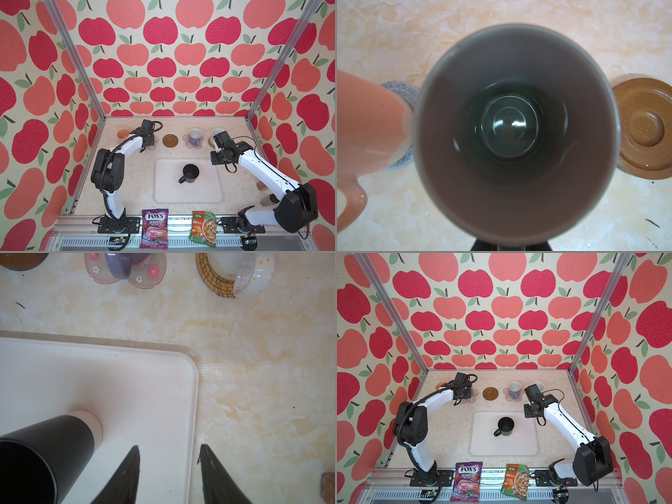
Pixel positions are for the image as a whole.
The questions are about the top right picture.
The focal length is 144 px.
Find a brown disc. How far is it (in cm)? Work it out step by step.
Pixel: (655, 129)
Edges: (654, 79), (660, 179)
Span in the image = sqrt((660 - 654)^2 + (179 - 79)^2) = 100 px
Actual span ≈ 10.7 cm
Distance = focal length * actual span / span in the image = 144 * 10.7 / 100 = 15.4 cm
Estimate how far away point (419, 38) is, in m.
0.200
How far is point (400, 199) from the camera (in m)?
0.174
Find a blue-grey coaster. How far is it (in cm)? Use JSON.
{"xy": [401, 89], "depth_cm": 18.4}
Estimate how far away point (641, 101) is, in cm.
17.0
